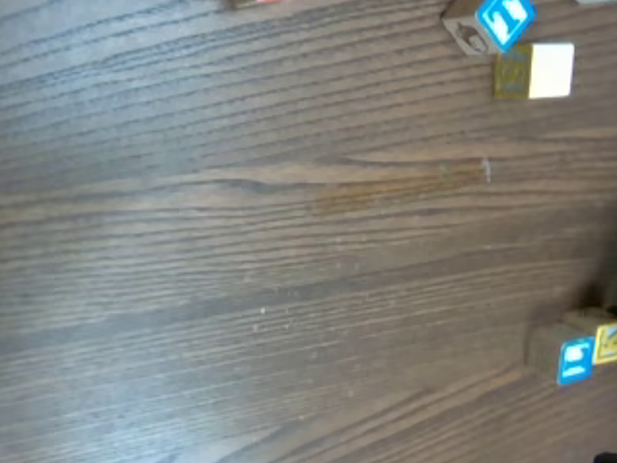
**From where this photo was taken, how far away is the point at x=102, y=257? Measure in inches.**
12.6 inches

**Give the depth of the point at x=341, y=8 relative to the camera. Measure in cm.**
35.0 centimeters

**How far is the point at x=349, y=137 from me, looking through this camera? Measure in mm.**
369 millimeters

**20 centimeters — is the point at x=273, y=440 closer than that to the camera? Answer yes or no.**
no

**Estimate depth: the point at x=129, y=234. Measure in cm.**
32.3 centimeters

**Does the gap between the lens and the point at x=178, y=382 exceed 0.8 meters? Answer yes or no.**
no

